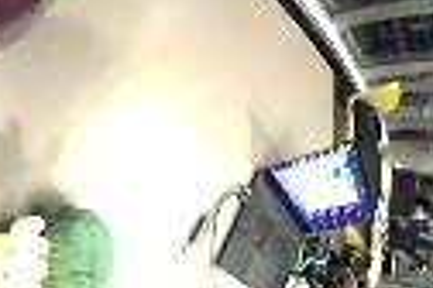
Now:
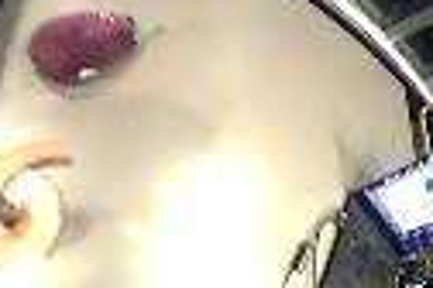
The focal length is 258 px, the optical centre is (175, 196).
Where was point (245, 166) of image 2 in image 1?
[149, 135]
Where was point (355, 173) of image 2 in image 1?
[267, 149]
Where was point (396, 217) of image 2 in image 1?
[302, 197]
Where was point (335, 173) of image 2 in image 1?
[245, 147]
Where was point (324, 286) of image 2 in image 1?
[223, 257]
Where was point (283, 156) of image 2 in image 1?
[191, 127]
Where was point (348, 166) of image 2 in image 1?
[260, 142]
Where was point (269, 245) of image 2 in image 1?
[168, 215]
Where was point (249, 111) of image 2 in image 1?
[160, 78]
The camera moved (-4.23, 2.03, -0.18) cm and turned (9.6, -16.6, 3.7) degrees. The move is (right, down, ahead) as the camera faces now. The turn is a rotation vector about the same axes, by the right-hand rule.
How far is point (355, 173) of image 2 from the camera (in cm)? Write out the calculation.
Same point in image 1: (267, 149)
Lens distortion: too large to triangulate
Depth by eye ≈ 56.4 cm
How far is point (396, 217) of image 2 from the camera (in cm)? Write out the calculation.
Same point in image 1: (302, 197)
Lens distortion: too large to triangulate
Depth by eye ≈ 52.0 cm
